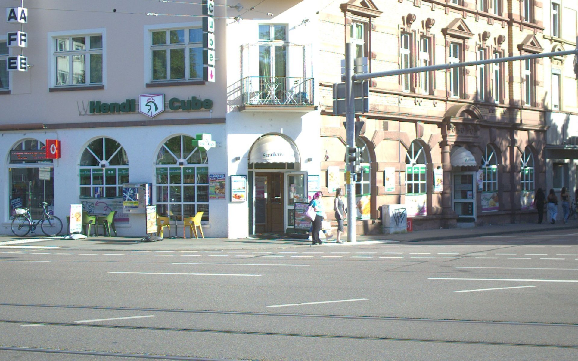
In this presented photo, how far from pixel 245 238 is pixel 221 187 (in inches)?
87.6

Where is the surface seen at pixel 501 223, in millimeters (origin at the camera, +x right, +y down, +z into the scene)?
(9216, 1996, 44361)

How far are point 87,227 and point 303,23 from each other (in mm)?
9686

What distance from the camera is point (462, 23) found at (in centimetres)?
4180

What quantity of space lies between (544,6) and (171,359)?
42.1 m

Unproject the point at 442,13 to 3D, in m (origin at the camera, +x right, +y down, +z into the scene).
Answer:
(6.15, -6.41, 40.85)

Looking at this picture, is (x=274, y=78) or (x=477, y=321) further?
(x=274, y=78)

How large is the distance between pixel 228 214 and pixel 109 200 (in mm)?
4515

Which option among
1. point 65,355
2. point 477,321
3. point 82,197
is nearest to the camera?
point 65,355

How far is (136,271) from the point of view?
61.1 ft

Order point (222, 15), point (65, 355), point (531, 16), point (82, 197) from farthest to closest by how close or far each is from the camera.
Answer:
point (531, 16) → point (82, 197) → point (222, 15) → point (65, 355)

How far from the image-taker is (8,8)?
3698cm

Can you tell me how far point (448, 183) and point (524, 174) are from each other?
655cm

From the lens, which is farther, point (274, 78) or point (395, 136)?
point (395, 136)

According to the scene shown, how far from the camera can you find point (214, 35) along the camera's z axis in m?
33.1

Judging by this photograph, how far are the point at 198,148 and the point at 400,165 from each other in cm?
762

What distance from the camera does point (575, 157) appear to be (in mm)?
50093

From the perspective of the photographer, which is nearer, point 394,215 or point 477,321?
point 477,321

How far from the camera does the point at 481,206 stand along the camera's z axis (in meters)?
42.6

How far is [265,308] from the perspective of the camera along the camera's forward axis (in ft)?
41.2

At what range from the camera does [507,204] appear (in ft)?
150

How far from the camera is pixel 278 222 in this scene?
36.0 metres

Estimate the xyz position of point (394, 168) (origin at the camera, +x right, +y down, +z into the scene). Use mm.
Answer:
(3891, -285, 37511)
